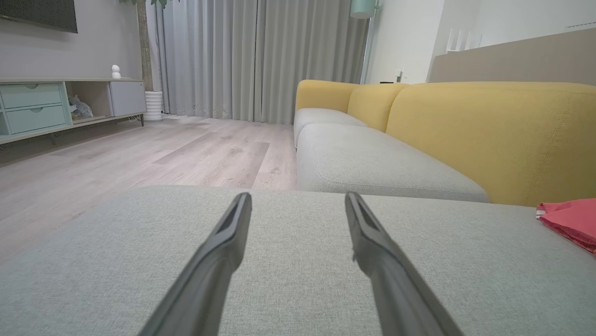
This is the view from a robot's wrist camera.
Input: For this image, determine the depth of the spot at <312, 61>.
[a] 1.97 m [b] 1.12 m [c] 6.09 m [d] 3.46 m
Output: [d]
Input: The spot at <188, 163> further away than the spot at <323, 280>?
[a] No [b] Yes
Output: [b]
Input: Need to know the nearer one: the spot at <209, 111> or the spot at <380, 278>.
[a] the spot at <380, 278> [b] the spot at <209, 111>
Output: [a]
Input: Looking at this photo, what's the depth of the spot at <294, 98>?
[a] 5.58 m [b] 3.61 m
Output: [b]
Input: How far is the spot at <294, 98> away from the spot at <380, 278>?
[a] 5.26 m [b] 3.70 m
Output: [b]
